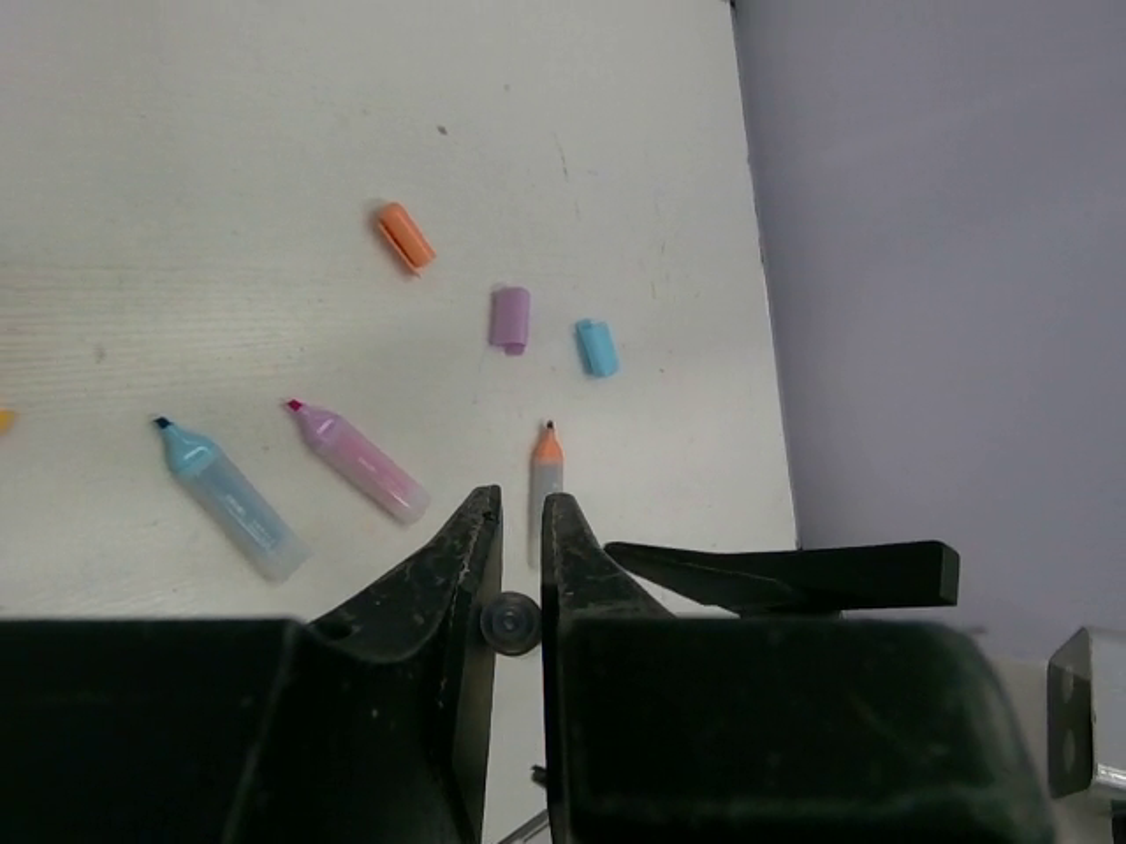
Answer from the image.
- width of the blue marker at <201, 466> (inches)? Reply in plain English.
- The estimated width of the blue marker at <201, 466> is 0.9 in.
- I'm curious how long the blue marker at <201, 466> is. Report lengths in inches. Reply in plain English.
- The true length of the blue marker at <201, 466>, not its pixel size, is 4.1 in.
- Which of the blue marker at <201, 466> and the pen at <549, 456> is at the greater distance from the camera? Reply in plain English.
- Ranking the blue marker at <201, 466> and the pen at <549, 456> by depth, the farther comes out as the pen.
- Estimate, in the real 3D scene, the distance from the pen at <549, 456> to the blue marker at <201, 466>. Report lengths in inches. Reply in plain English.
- The distance separating the pen at <549, 456> and the blue marker at <201, 466> is roughly 9.4 in.
